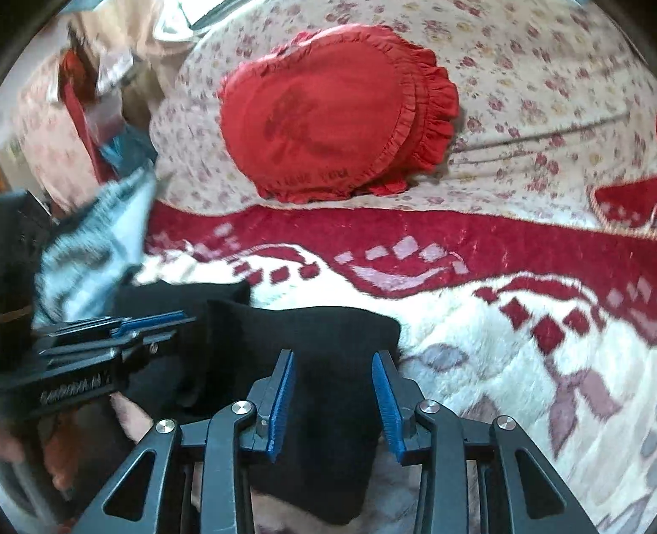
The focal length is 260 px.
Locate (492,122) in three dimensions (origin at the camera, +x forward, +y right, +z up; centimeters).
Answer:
(31.0, 26.0, 23.9)

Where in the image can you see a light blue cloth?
(91, 246)

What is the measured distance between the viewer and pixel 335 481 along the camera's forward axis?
10.4 centimetres

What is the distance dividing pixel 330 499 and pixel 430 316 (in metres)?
0.136

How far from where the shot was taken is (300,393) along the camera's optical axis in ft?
0.445

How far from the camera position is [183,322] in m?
0.145

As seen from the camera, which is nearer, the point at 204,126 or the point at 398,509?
the point at 398,509

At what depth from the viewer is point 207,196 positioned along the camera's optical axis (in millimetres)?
613

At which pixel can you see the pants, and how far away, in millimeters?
(311, 330), 157 millimeters

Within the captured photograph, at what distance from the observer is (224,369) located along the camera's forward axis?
0.526 feet

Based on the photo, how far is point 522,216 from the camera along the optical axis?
25.7 cm

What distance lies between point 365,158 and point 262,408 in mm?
359

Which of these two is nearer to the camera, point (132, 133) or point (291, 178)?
point (291, 178)

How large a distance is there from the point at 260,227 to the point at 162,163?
0.755 meters

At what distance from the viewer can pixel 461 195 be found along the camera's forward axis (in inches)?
13.58

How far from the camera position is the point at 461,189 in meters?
0.371

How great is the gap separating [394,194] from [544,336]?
31.4 cm

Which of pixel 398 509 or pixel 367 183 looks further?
pixel 367 183

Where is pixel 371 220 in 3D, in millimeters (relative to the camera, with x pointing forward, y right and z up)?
(287, 48, 53)
